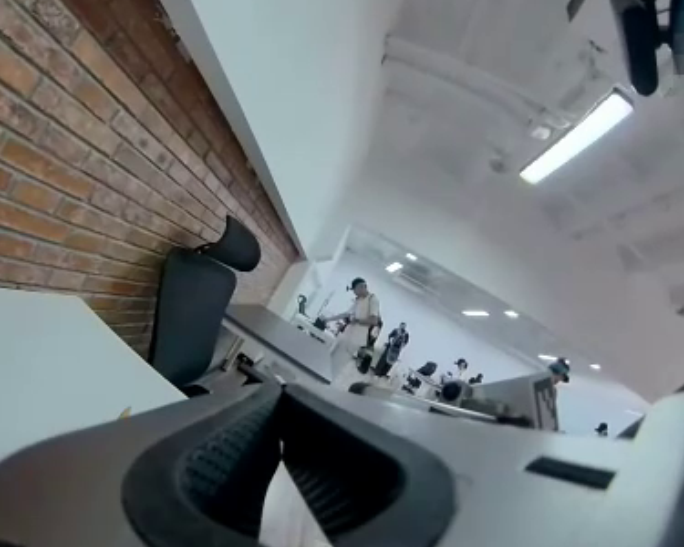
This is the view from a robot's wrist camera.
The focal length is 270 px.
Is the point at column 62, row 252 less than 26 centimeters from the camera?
Nope
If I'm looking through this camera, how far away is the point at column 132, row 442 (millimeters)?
Roughly 54 millimeters
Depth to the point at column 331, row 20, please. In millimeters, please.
Roughly 754 millimeters
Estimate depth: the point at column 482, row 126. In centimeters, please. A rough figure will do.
Roughly 220 centimeters
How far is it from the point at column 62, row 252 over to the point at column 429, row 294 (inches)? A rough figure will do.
Roughly 242 inches
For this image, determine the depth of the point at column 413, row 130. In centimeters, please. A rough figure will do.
Roughly 271 centimeters
